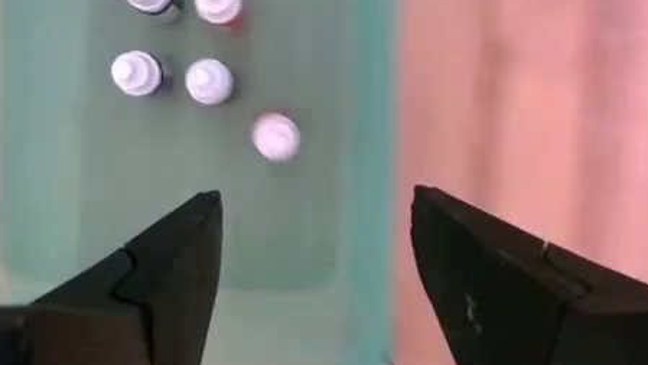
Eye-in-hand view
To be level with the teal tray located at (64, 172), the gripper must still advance 10 cm.
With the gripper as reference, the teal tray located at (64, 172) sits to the left.
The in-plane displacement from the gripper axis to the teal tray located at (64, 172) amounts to 11 cm to the left and 5 cm down.
